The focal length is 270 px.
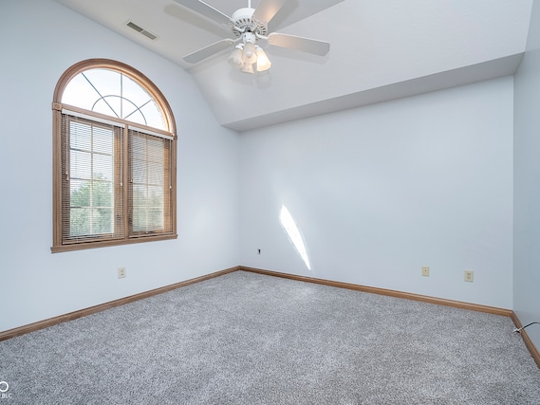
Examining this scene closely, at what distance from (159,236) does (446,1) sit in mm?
3603

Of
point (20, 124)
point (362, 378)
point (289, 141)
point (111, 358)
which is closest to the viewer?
point (362, 378)

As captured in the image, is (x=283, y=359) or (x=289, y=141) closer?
(x=283, y=359)

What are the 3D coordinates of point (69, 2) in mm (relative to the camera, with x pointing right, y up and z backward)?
(-1827, 1829, -2482)

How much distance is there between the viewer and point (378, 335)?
7.09 feet

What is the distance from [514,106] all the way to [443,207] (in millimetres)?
1095

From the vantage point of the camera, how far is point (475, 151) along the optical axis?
2.61 m

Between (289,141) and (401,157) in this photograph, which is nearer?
(401,157)

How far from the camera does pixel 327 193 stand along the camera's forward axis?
356 cm

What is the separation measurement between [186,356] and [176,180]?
2.22 m

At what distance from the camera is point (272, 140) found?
4114 mm

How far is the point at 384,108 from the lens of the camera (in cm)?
313

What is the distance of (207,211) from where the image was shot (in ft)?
13.0

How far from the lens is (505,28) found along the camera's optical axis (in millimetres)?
2021

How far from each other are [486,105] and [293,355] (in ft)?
9.54

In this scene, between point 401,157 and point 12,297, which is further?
point 401,157

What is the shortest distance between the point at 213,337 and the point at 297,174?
2.40 metres

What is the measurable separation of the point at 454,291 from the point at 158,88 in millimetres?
4086

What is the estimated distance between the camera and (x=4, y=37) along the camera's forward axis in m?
2.19

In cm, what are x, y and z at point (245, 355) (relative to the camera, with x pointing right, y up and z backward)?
(-18, -109, -191)

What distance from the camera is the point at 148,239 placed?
126 inches

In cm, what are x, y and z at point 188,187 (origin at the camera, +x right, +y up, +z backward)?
(-112, 21, -369)

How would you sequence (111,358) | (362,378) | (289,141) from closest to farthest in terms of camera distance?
(362,378), (111,358), (289,141)
